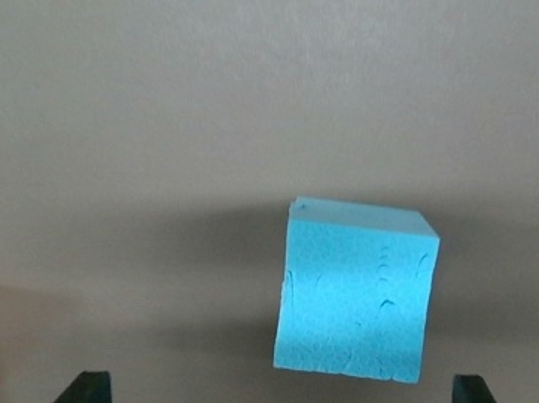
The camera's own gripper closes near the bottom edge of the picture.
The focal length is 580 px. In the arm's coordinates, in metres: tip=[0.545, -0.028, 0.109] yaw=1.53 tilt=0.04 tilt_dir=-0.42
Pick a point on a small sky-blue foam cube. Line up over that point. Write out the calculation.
Small sky-blue foam cube: at (356, 289)
Where the gripper would land: (295, 313)
Offset right in the image ≈ 0.024 m
Offset up in the image ≈ 0.008 m
Image right, in the arm's axes = (cos(yaw), sin(yaw)) = (cos(1.53), sin(1.53)) = (0.041, 0.999)
Image up, in the arm's axes = (-sin(yaw), cos(yaw)) = (-0.999, 0.041)
Move = offset right * image right + offset up * image up = 0.024 * (0.041, 0.999) + 0.008 * (-0.999, 0.041) = (-0.007, 0.024) m
Goal = tip + move = (0.545, -0.028) + (-0.007, 0.024) = (0.538, -0.004) m
Distance to move = sqrt((-0.007)^2 + 0.024^2) = 0.025 m
Lined up already (within 0.02 m)? 0.025 >= 0.02, so no
